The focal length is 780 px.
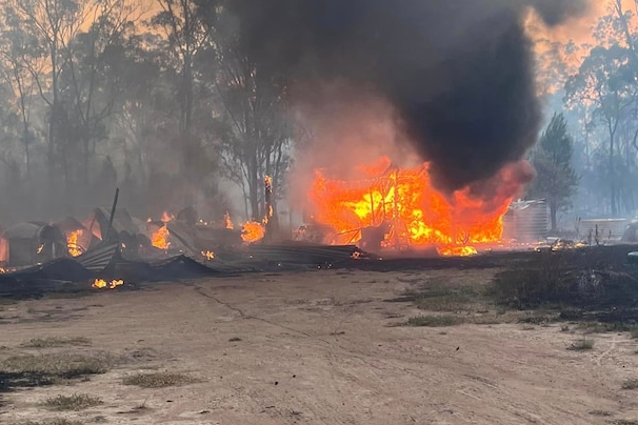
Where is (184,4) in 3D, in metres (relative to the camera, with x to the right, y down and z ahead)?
(-9.88, -15.30, 57.52)

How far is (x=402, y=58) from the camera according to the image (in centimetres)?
3797

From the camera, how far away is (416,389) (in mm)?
10681

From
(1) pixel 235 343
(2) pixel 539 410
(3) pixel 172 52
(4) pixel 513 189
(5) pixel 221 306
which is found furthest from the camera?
(3) pixel 172 52

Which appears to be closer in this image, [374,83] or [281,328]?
[281,328]

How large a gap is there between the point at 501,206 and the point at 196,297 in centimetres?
2122

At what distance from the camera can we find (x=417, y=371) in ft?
39.1

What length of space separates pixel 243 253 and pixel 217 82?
87.4ft

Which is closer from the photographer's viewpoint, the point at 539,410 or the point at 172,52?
the point at 539,410

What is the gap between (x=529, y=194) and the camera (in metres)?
65.9

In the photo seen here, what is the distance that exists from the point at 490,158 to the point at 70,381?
29415mm

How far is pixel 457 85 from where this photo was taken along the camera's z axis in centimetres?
3696

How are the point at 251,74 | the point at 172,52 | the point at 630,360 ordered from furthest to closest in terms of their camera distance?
the point at 172,52 > the point at 251,74 > the point at 630,360

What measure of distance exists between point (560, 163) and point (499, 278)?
4840cm

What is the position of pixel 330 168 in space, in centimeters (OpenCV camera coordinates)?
(71, -281, 5043)

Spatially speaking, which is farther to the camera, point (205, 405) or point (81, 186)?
point (81, 186)

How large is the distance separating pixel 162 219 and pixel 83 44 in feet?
68.7

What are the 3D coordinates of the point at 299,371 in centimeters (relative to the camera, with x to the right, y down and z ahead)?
(-30, 248, 1213)

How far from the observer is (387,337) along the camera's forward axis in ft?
50.3

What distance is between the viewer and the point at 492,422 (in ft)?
29.3

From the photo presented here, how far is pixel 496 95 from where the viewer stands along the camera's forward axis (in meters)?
37.3

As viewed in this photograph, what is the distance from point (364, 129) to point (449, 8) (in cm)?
1080

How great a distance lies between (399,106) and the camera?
39.2 meters
